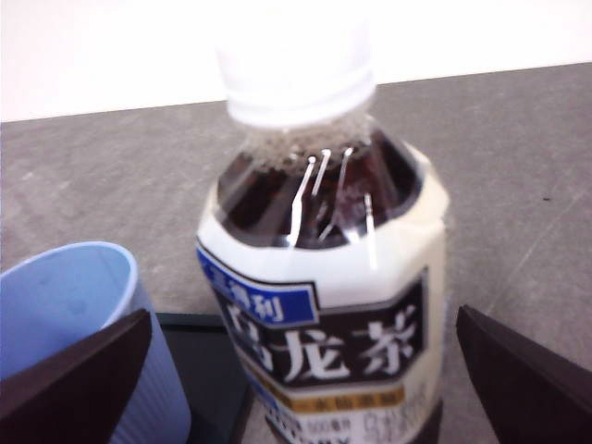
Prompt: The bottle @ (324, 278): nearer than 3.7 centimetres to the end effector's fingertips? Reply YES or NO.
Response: NO.

